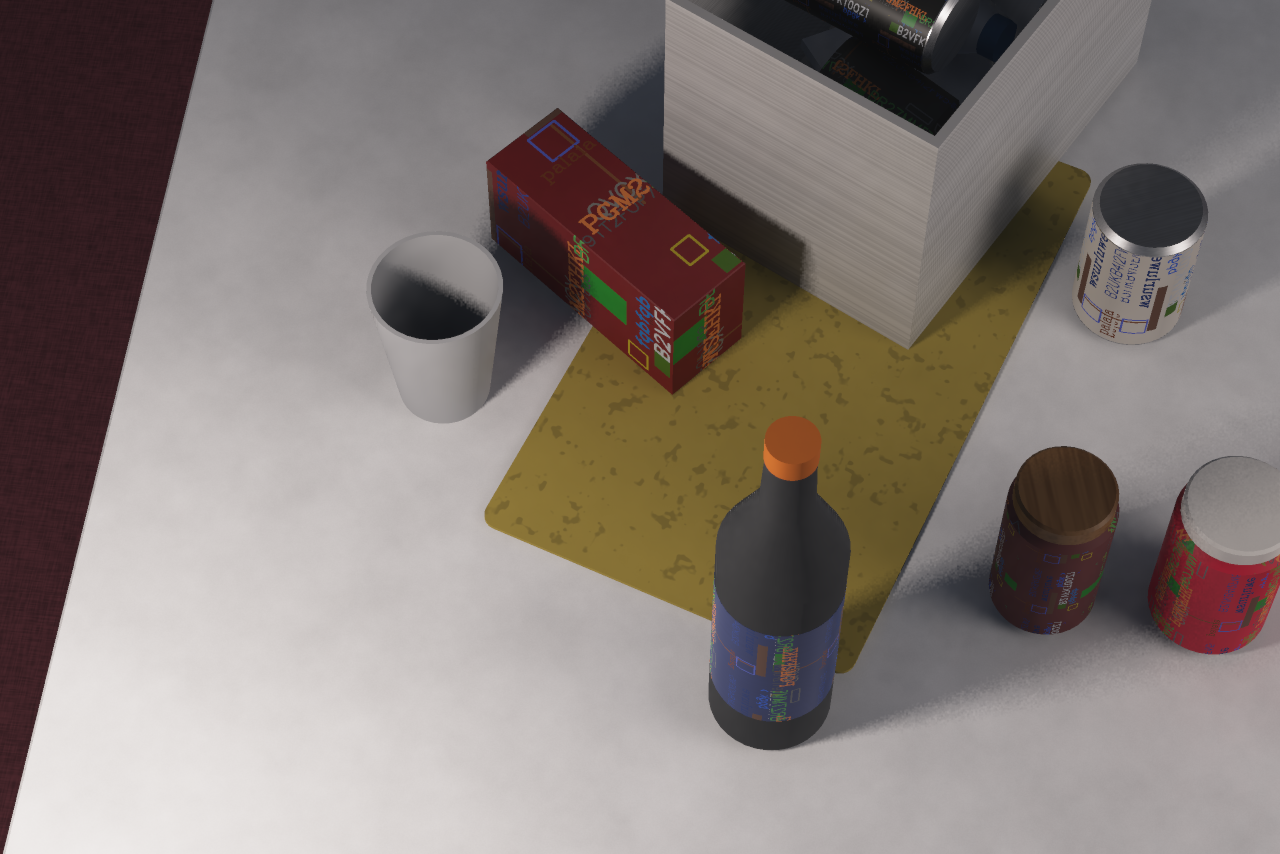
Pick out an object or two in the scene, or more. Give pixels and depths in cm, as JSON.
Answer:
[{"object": "cup", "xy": [438, 306], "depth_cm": 186.8}, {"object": "bottle", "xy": [778, 598], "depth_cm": 158.7}]

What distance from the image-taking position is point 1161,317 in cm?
188.1

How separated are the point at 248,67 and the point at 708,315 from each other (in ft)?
1.362

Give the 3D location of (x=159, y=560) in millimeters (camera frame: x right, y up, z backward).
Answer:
(-305, -85, -1820)

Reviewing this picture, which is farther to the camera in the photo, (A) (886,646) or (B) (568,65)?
(B) (568,65)

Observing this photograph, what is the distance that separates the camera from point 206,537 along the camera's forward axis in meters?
1.829

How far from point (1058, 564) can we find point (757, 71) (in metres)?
0.356

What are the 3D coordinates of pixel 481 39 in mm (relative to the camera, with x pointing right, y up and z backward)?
(-113, 277, -2044)

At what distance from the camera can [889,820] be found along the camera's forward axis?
172.7 cm

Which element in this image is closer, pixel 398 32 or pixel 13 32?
pixel 398 32

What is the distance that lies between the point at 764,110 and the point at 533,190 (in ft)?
0.545

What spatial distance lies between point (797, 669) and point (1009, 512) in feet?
0.549

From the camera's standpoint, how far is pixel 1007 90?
1.780 meters

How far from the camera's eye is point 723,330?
1.876 metres

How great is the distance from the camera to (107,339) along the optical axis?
2735 mm

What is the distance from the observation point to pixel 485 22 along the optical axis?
6.734ft

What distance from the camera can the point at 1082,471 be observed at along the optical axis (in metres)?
1.707
